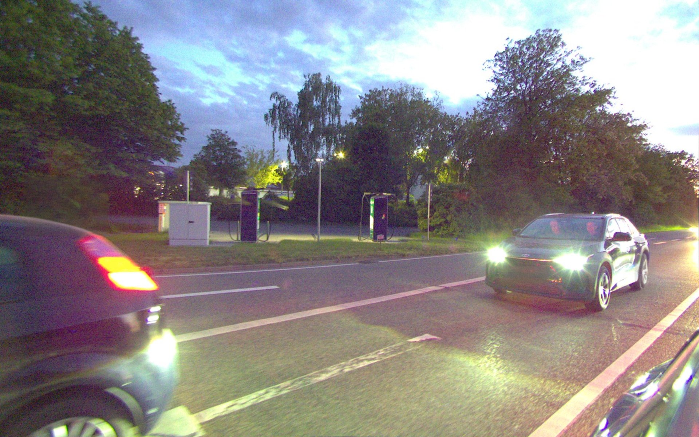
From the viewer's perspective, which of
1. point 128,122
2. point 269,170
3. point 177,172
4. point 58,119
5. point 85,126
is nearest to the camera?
point 128,122

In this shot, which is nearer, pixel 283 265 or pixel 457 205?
pixel 283 265

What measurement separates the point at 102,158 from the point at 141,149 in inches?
113

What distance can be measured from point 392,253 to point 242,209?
22.5 ft

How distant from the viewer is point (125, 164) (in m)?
21.7

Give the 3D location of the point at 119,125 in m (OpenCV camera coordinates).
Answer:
(-13.90, -5.29, 22.26)

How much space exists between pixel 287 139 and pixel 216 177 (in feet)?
52.9

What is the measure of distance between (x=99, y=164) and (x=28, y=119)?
4.86 metres

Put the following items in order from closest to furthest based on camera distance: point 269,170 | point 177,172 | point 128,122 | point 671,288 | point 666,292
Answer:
point 666,292, point 671,288, point 128,122, point 177,172, point 269,170

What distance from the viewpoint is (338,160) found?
1443 inches

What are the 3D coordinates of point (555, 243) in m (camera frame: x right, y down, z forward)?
(3.68, 0.50, 6.34)

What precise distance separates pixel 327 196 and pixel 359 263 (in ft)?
78.7

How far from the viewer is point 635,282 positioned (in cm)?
702

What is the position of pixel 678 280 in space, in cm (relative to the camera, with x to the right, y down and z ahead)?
(795, 153, 863)

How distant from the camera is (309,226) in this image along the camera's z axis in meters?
31.7

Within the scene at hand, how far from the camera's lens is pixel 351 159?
36398 mm

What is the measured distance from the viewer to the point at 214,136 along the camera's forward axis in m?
45.8

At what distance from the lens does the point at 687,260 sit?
42.1ft

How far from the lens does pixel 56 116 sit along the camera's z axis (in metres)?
18.9

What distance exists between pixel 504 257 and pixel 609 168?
4249cm

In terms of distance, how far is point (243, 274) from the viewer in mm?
8850

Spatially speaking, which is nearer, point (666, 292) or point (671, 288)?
point (666, 292)
